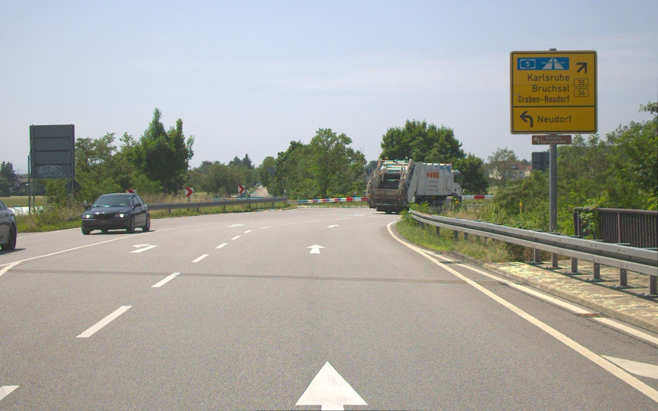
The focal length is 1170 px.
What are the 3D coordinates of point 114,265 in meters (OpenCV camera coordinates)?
(-3.98, 1.20, 22.05)

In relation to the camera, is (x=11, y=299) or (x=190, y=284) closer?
(x=11, y=299)

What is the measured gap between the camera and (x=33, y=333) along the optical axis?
38.7 ft

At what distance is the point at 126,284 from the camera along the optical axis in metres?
17.9

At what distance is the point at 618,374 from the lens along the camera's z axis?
957cm

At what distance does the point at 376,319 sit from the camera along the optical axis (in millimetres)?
13372

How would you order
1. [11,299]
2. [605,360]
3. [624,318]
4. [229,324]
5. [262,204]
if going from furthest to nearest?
[262,204] → [11,299] → [624,318] → [229,324] → [605,360]

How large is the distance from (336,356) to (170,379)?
5.98ft

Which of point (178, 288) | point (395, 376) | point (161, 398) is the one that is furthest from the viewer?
point (178, 288)

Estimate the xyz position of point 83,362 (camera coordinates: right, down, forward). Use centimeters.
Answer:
(-206, 136, 994)

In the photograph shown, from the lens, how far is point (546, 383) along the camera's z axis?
918 cm

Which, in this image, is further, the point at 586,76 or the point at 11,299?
the point at 586,76

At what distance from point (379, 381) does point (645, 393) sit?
1989mm

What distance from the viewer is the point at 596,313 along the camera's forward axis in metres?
14.2

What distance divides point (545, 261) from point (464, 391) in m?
13.4

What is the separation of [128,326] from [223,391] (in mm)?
4076

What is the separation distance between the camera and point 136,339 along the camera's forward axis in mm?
11423

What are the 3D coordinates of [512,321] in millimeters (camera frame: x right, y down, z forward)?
(2110, 1352, 13342)

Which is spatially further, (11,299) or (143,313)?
(11,299)

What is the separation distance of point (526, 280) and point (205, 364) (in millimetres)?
10224

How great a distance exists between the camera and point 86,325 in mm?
12599

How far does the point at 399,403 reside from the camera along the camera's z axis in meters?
8.16

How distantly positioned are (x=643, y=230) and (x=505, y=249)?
5297 mm
